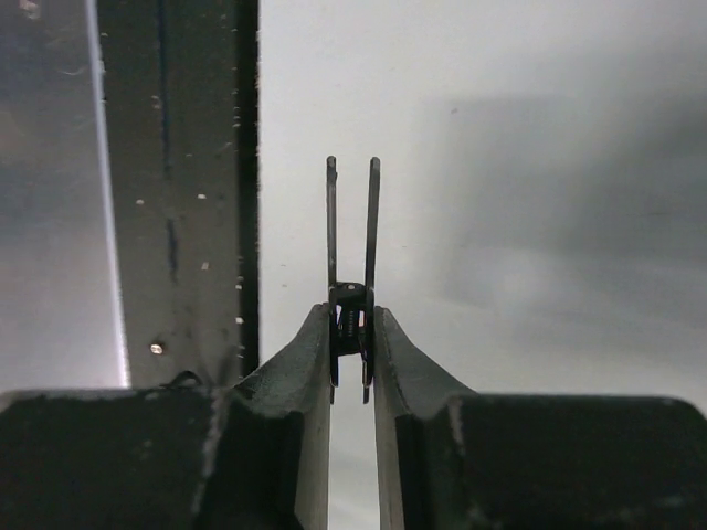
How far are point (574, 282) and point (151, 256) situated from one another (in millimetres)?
290

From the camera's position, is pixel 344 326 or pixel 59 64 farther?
pixel 59 64

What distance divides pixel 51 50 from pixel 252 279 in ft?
0.79

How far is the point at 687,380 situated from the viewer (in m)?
0.21

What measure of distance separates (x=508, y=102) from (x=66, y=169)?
1.114ft

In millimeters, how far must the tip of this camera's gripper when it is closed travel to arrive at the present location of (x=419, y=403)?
79

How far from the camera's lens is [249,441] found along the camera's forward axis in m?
0.04

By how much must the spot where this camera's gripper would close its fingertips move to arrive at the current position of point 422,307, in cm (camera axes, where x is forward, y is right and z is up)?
(10.4, 3.9, -0.6)

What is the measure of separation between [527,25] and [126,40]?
26.3 centimetres

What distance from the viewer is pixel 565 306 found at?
222 millimetres

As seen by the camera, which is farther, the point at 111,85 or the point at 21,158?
the point at 21,158

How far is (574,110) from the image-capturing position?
20.4 centimetres

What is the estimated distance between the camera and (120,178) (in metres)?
0.33

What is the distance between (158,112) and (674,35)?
298 mm

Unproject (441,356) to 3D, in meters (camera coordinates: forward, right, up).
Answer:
(0.255, 0.049, -0.052)

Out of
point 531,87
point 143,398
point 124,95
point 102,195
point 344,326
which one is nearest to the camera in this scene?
point 143,398

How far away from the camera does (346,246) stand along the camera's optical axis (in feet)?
0.87

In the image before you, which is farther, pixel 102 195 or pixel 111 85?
pixel 102 195

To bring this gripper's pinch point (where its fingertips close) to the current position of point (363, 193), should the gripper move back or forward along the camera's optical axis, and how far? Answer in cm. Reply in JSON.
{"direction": "forward", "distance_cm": 10.5}

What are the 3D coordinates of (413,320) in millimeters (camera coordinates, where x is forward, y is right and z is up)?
(258, 33, -31)

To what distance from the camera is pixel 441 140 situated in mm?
231

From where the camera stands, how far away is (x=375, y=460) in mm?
288

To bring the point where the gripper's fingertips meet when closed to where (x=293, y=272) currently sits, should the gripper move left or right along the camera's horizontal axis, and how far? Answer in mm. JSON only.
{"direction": "left", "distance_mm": 42}

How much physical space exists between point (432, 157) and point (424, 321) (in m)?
0.09

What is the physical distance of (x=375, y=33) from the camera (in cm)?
23.4

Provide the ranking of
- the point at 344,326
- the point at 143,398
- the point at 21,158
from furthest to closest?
the point at 21,158, the point at 344,326, the point at 143,398

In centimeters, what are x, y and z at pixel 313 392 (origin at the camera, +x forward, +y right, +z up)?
(8.0, -0.8, -2.3)
